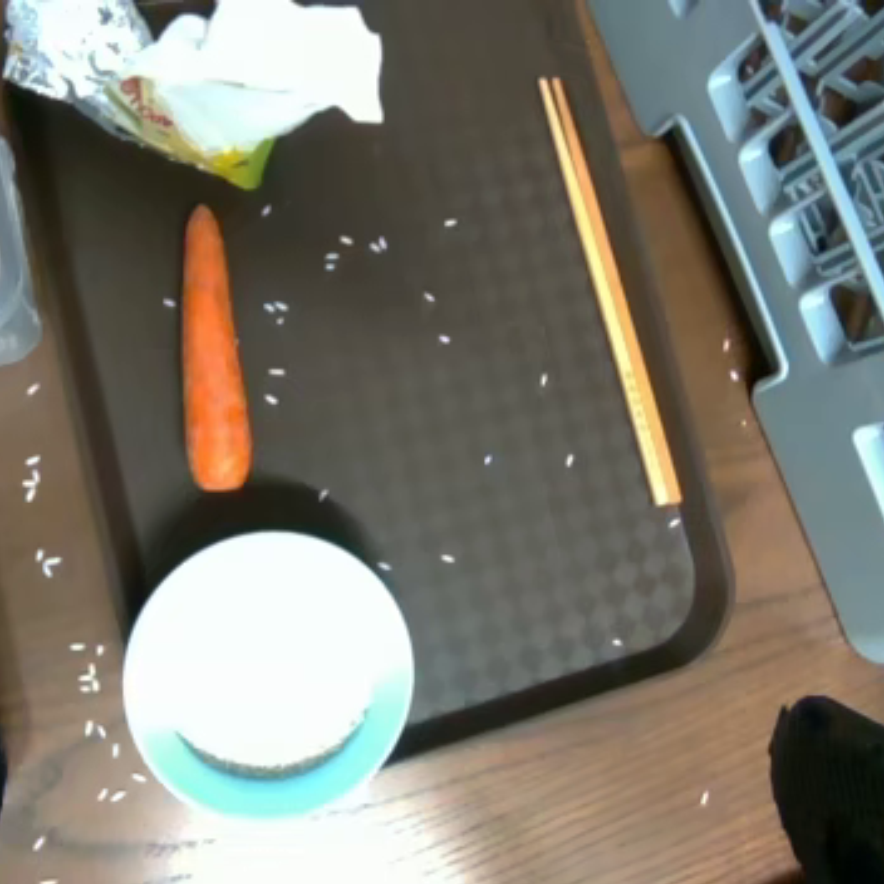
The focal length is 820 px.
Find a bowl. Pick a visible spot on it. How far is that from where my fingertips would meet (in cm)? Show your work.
Where the fingertips would meet: pixel (381, 742), depth: about 9.5 cm
Bowl: pixel (269, 603), depth: about 36.2 cm
Forward = object depth - fingertip depth = 36.2 - 9.5 = 26.7 cm
Right of the fingertips: about -5.2 cm
Down from the fingertips: about 3.3 cm
Distance = sqrt(forward^2 + right^2 + down^2) = sqrt(26.7^2 + (-5.2)^2 + 3.3^2) = 27.4 cm
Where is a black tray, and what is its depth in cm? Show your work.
Location: (576, 603)
Edges: (311, 123), (464, 735)
Apparent size = sqrt((464 - 311)^2 + (735 - 123)^2) = 631 px
Real size: about 31.6 cm
Depth = focal length * real size / apparent size = 820 * 31.6 / 631 = 41.1 cm
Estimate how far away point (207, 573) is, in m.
0.339
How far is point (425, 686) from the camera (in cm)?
39.7
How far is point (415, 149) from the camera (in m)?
0.427
